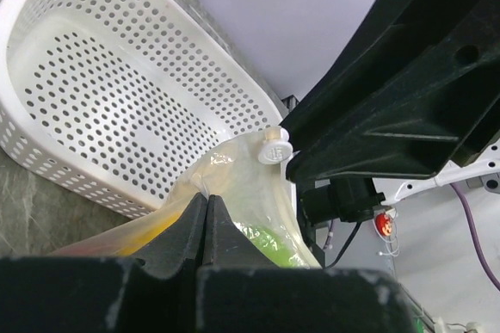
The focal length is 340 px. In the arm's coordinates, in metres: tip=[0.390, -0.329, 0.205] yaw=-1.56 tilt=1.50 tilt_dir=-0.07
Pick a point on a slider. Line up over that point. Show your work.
Slider: pixel (275, 147)
Going straight down, the gripper lands at: (40, 275)
Offset right in the image ≈ 0.015 m
Offset up in the image ≈ 0.024 m
Image right, in the arm's axes = (cos(yaw), sin(yaw)) = (cos(-1.56), sin(-1.56)) = (0.011, -1.000)
Image up, in the arm's axes = (-sin(yaw), cos(yaw)) = (1.000, 0.011)
Move = offset right · image right + offset up · image up = 0.015 · (0.011, -1.000) + 0.024 · (1.000, 0.011) = (0.024, -0.015) m
Goal = tip + move = (0.390, -0.329) + (0.024, -0.015) = (0.414, -0.344) m
Length of the move = √(0.024² + (-0.015)²) = 0.028 m
Lined up already (within 0.02 m)? 0.028 ≥ 0.02, so no
